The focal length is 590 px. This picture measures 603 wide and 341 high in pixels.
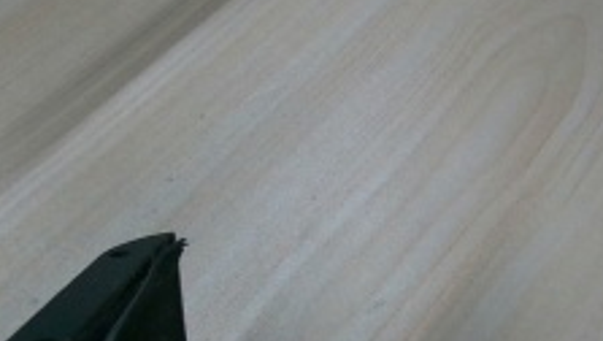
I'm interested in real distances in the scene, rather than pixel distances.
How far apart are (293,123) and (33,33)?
78 millimetres

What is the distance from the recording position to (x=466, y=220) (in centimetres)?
13.6

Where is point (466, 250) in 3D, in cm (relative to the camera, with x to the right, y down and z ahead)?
(3.8, 1.8, 13.2)

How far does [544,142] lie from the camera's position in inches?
5.83

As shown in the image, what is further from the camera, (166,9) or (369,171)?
(166,9)

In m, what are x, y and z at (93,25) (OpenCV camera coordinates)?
(-0.058, -0.040, 0.174)

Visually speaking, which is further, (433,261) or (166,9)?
(166,9)

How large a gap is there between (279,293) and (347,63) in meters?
0.069

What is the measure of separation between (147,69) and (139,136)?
0.073 ft

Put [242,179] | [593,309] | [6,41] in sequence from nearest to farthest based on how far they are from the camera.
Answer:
1. [593,309]
2. [242,179]
3. [6,41]

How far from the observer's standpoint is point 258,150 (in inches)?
5.88

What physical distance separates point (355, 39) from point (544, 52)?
5.4 centimetres

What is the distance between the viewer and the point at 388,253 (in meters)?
0.133

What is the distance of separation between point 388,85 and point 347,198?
0.037 meters

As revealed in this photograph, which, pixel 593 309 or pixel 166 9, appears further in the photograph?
pixel 166 9

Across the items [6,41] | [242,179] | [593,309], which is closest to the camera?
[593,309]

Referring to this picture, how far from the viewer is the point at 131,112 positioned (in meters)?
0.157

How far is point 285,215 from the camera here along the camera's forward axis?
0.456 feet

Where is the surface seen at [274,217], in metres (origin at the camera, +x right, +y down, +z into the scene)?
(-0.006, 0.011, 0.139)

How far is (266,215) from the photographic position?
0.139 m

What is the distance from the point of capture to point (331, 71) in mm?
162

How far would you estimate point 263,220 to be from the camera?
13.8cm

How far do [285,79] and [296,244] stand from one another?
0.161 ft
